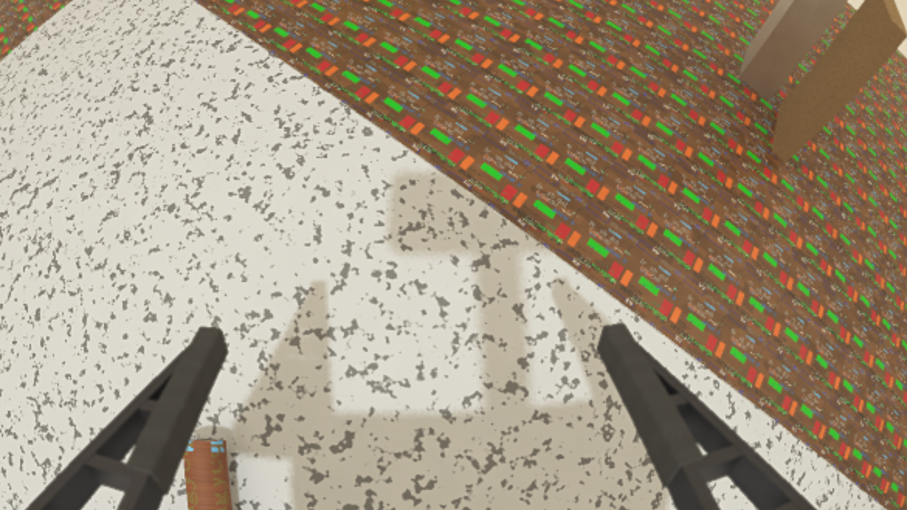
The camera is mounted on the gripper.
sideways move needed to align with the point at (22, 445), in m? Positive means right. -0.200
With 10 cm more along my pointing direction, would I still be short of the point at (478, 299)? no
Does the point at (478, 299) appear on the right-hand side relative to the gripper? yes
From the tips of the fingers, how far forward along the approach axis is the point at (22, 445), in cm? 0.8
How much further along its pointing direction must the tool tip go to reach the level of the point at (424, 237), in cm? 10.4
